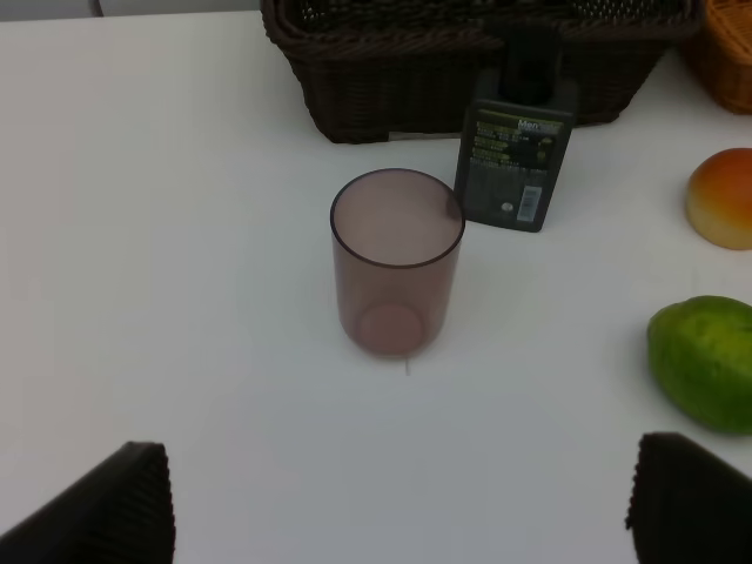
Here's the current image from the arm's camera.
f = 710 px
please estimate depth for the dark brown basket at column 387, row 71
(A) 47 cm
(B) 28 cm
A
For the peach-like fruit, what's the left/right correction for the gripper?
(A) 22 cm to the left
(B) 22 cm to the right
B
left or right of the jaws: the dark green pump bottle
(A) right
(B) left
A
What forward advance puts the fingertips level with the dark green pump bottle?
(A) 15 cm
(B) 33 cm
B
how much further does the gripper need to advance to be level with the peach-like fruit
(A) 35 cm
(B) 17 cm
A
